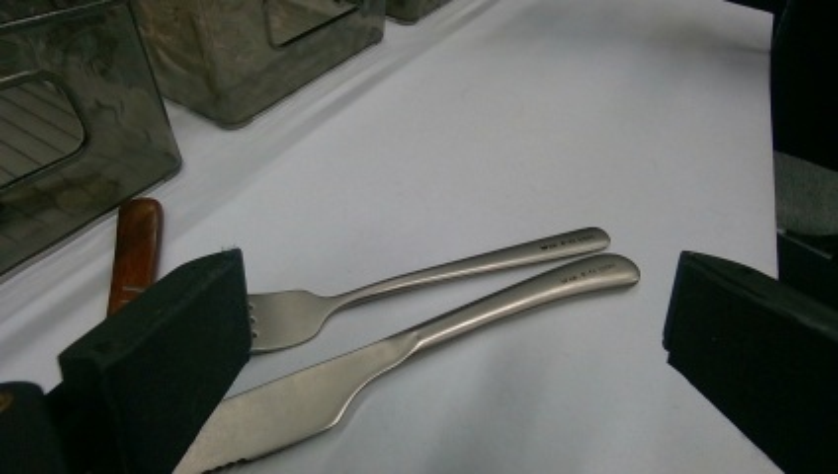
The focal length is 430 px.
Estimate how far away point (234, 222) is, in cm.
18.5
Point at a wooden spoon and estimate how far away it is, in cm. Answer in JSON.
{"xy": [133, 253], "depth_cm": 16.1}
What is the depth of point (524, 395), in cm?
14.8
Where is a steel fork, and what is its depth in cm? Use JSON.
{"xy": [425, 283], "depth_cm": 17.3}
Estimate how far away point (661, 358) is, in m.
0.163
